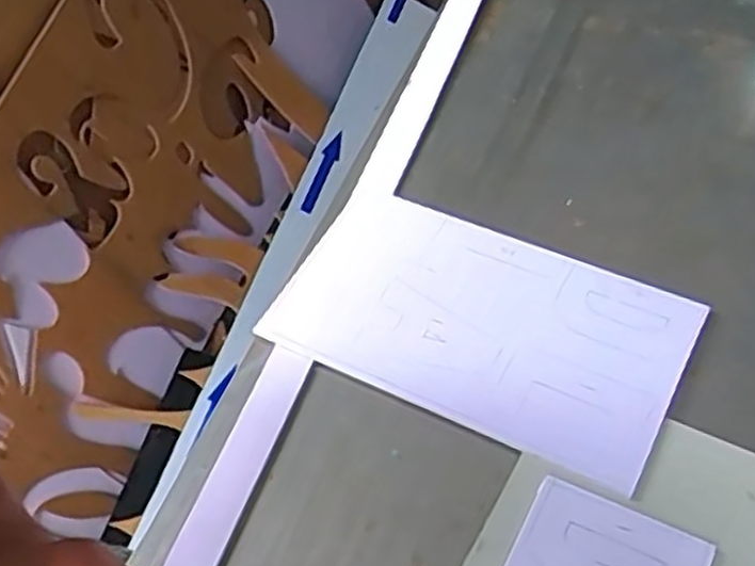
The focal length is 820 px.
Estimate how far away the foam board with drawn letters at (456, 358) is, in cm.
50.6
